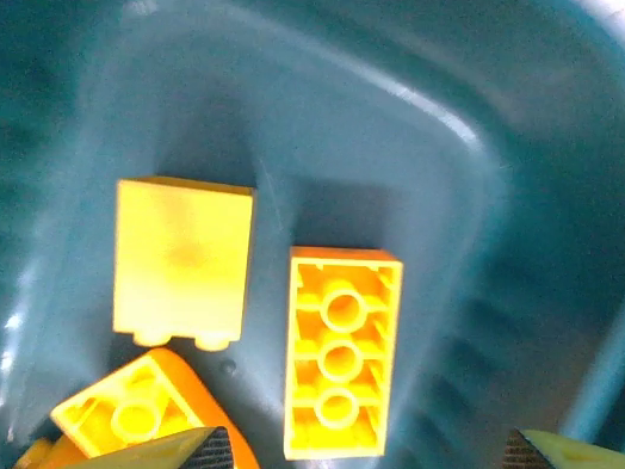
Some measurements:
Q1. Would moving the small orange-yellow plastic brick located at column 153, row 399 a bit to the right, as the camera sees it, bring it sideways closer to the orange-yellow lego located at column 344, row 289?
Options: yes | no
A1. yes

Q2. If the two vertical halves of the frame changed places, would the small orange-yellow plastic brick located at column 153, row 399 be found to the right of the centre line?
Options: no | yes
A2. yes

